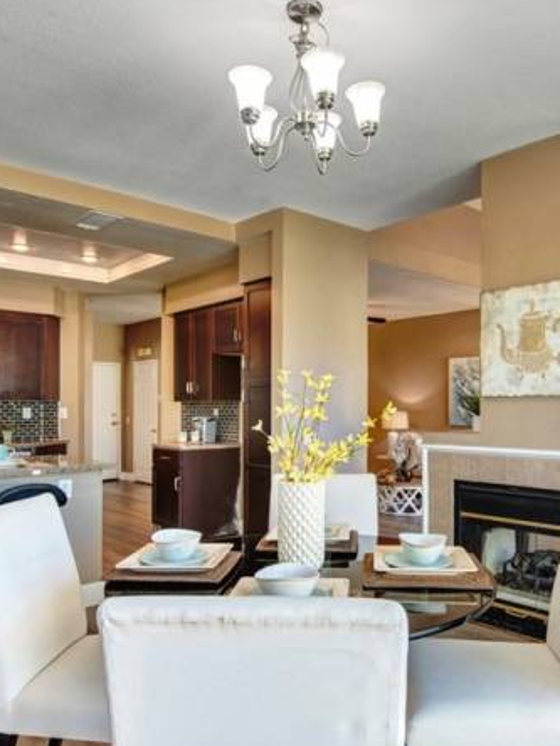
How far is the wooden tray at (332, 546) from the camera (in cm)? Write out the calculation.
Edges: (254, 546), (359, 546)
Real span ≈ 36.6 cm
Apparent span = 359 - 254 = 105 px
Focal length ≈ 590 px
Distance from the camera = focal length * real span / apparent span = 590 * 36.6 / 105 = 205.7 cm
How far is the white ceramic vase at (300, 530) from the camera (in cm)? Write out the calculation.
Edges: (301, 482), (301, 565)
Real span ≈ 25.5 cm
Apparent span = 565 - 482 = 83 px
Distance from the camera = focal length * real span / apparent span = 590 * 25.5 / 83 = 181.3 cm
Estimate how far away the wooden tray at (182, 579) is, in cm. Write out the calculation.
Edges: (104, 591), (241, 570)
Real span ≈ 39.3 cm
Apparent span = sqrt((241 - 104)^2 + (591 - 570)^2) = 139 px
Distance from the camera = focal length * real span / apparent span = 590 * 39.3 / 139 = 166.8 cm
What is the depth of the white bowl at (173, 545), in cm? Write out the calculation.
Edges: (151, 543), (200, 543)
Real span ≈ 15.6 cm
Apparent span = 200 - 151 = 49 px
Distance from the camera = focal length * real span / apparent span = 590 * 15.6 / 49 = 187.8 cm
